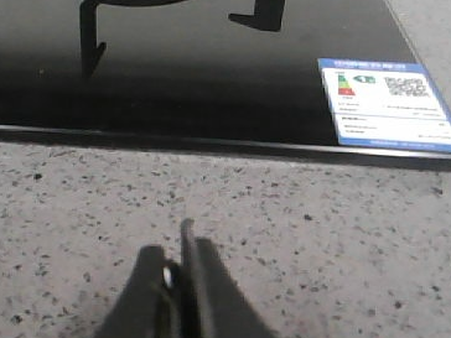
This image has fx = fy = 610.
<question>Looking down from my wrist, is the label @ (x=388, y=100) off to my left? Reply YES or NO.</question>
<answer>NO</answer>
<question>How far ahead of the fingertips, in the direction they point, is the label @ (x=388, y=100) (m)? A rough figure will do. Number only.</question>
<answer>0.14</answer>
